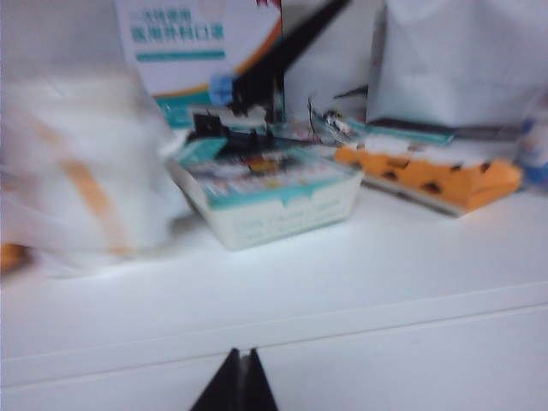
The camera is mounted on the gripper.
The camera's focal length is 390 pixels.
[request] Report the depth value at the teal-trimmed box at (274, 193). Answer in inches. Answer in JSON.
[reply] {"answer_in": 10.8}
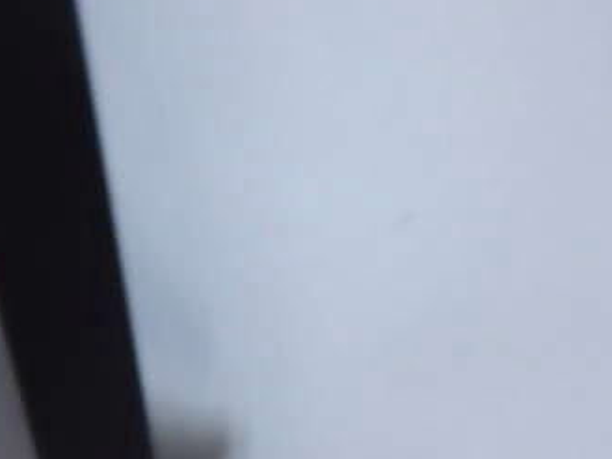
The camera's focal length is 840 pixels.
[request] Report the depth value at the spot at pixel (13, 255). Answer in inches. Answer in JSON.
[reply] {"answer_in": 3.6}
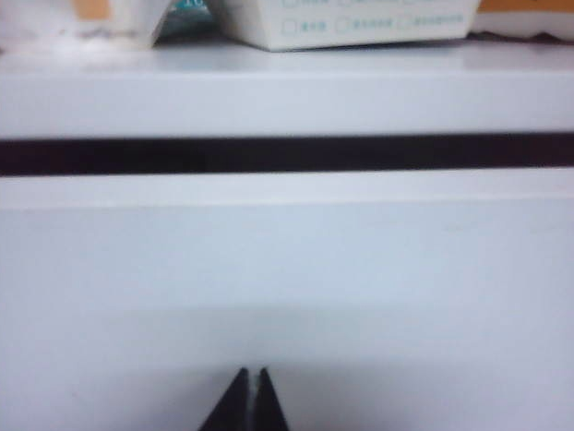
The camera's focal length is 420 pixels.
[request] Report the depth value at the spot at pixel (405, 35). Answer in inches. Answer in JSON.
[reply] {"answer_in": 7.9}
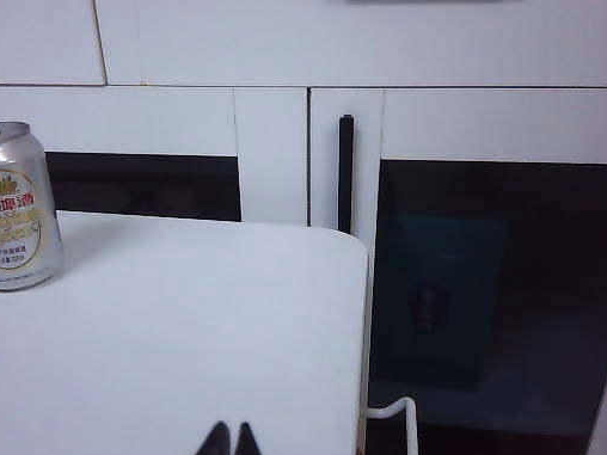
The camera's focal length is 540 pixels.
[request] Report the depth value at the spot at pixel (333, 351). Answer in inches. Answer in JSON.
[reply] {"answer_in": 13.3}
